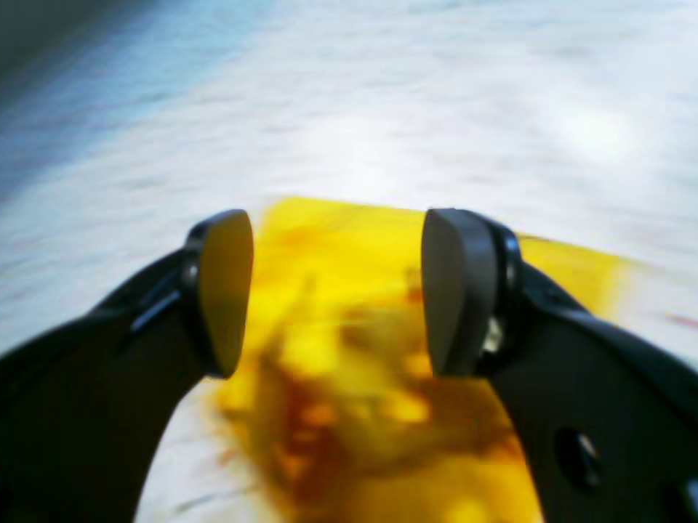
Seen from the camera, the point at (425, 49) lies at a depth of 0.332 m.
The distance between the camera and the point at (97, 83) comes out to 0.469 m.
Between the point at (220, 473) and the point at (63, 307), the object deeper in the scene is the point at (63, 307).
